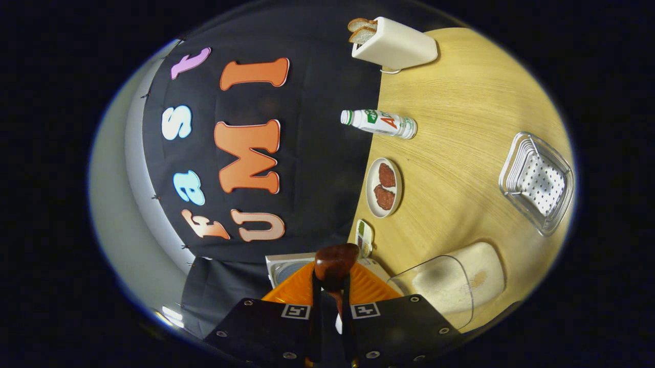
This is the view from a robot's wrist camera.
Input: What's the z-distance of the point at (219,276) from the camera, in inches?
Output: 37.9 in
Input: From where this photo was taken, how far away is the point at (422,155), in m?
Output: 0.337 m
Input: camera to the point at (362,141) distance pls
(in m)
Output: 0.667 m
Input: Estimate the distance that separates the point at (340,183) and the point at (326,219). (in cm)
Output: 27.4 cm
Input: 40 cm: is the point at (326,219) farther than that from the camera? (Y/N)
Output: Y
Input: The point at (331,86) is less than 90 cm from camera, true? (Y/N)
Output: Y
